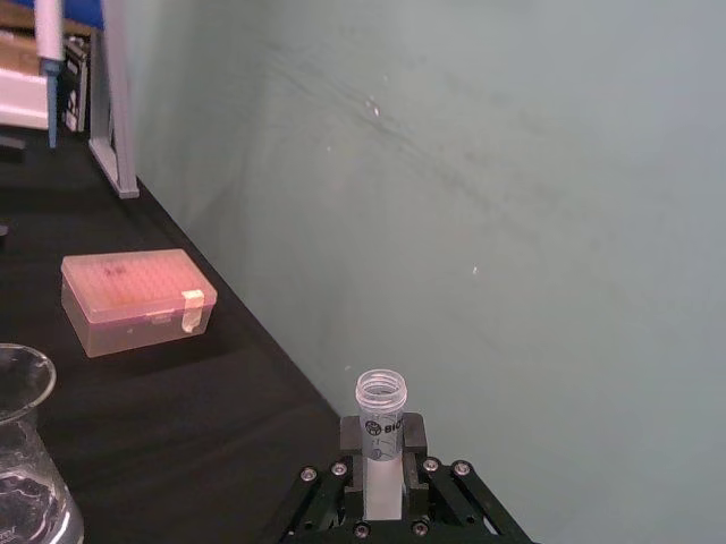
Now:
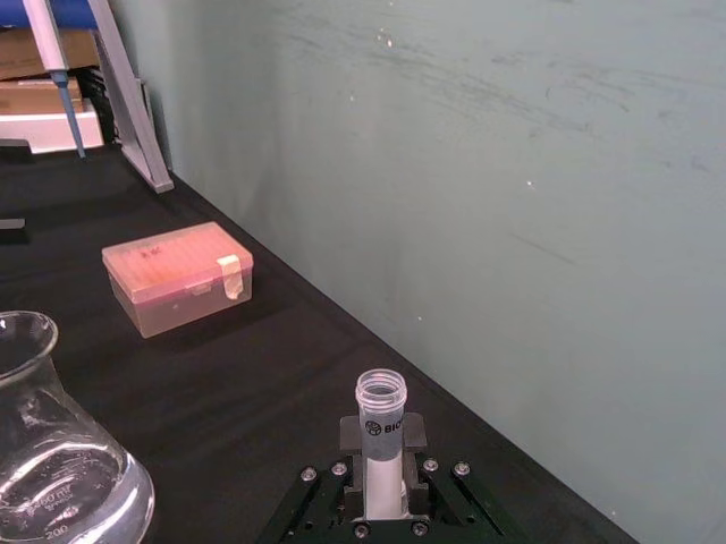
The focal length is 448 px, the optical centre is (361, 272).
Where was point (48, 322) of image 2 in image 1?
[45, 361]
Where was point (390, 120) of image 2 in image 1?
[361, 178]
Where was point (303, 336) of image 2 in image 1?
[250, 381]
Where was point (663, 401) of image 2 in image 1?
[550, 486]
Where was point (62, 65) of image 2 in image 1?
[58, 56]
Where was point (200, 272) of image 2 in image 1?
[163, 301]
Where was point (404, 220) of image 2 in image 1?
[353, 272]
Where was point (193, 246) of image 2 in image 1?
[159, 272]
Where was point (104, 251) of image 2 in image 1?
[66, 259]
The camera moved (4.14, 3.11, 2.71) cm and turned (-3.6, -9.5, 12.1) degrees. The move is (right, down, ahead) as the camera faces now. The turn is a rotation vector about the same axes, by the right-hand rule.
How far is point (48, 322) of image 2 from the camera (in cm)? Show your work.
In image 1: (45, 361)
Lens distortion: small
With the camera's turn undone = (45, 361) rotated by (3.6, 9.5, -12.1) degrees = (168, 376)
Shift in x = 168 - 48 = 120 px
Pixels from centre = 168 - 361 = -193 px
Depth = (focal length * move right - pixels from centre * move ahead) / shift = (448 * 4.14 - (-193) * 2.71) / 120 = (1854.72 - (-523.03)) / 120 = 2377.75 / 120 = 19.8 cm
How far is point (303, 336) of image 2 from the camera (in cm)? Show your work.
In image 1: (250, 381)
Lens distortion: small
With the camera's turn undone = (250, 381) rotated by (3.6, 9.5, -12.1) degrees = (348, 362)
Shift in x = 348 - 303 = 45 px
Pixels from centre = 348 - 361 = -13 px
Depth = (focal length * move right - pixels from centre * move ahead) / shift = (448 * 4.14 - (-13) * 2.71) / 45 = (1854.72 - (-35.23)) / 45 = 1889.95 / 45 = 42.0 cm
